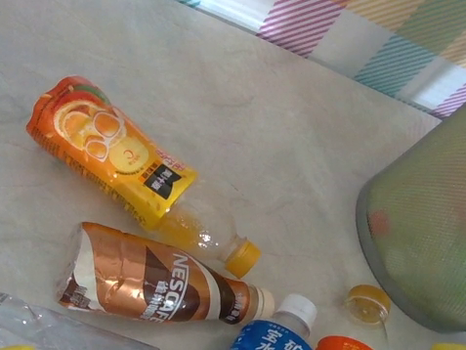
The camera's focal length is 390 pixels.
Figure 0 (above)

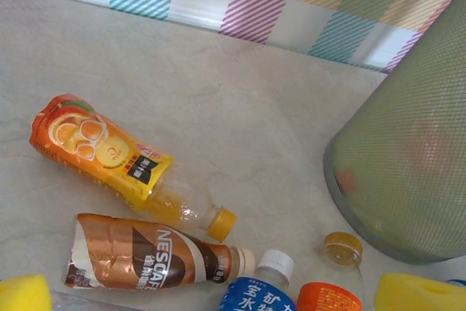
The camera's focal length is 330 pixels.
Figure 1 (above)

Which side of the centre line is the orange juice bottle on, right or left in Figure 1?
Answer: left
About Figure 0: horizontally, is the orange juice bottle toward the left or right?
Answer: left
